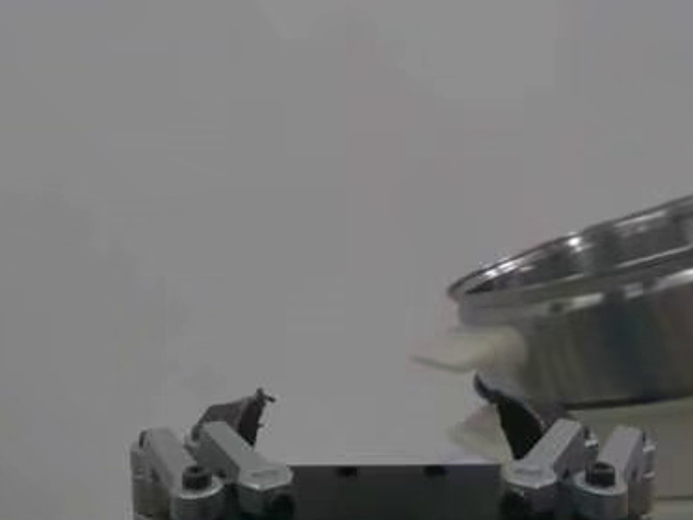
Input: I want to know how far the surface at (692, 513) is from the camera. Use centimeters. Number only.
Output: 30.7
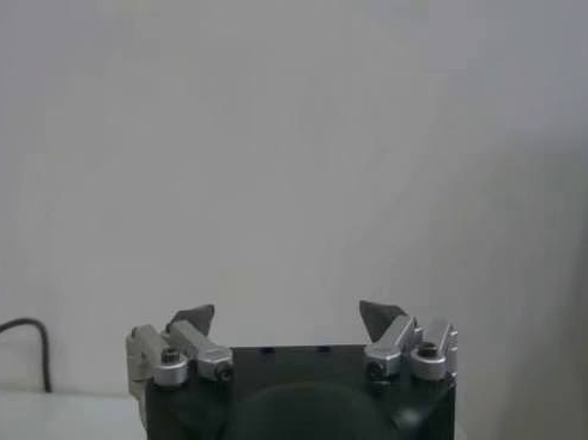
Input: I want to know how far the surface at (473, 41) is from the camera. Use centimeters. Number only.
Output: 42.9
